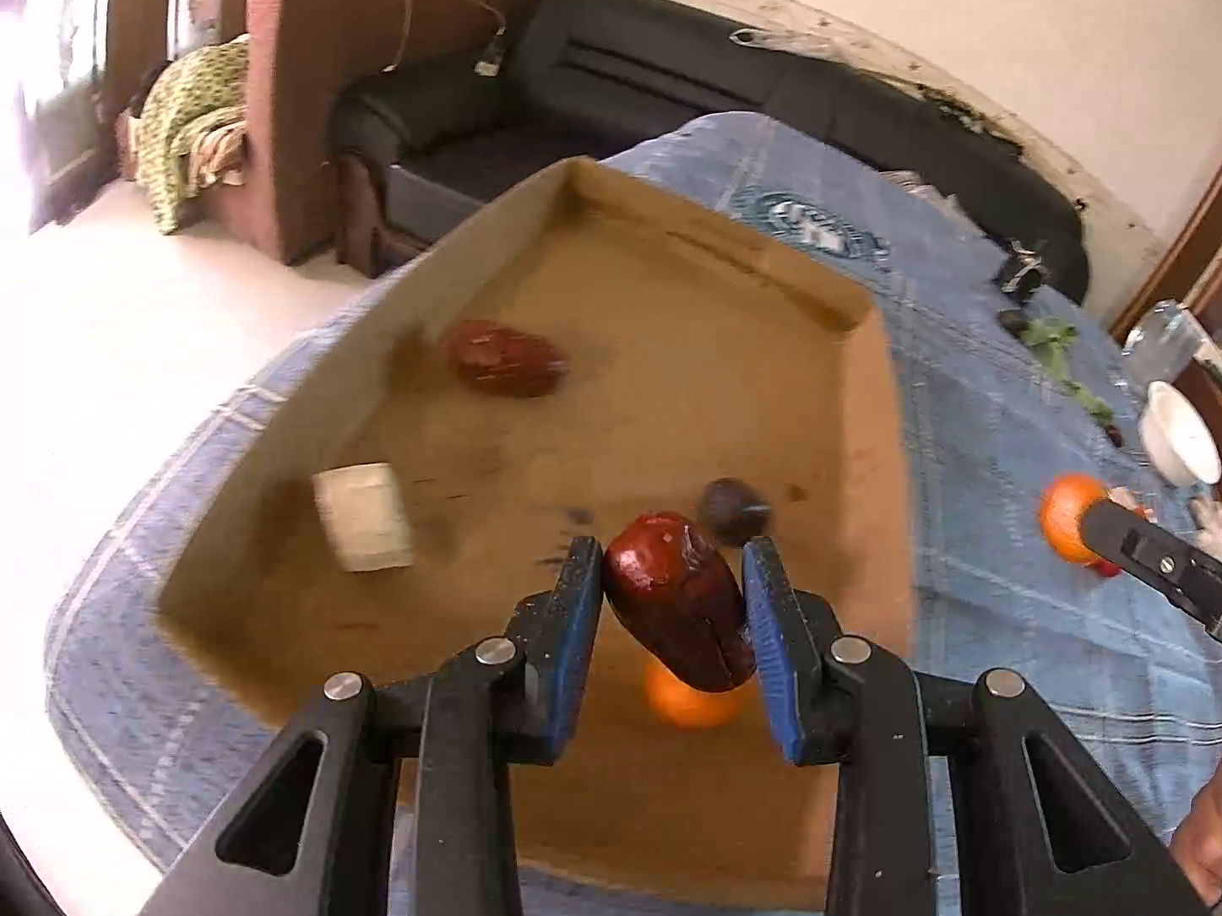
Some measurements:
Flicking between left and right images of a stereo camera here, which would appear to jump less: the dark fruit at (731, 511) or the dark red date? The dark fruit.
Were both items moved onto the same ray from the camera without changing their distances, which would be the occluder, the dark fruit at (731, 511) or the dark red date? The dark red date.
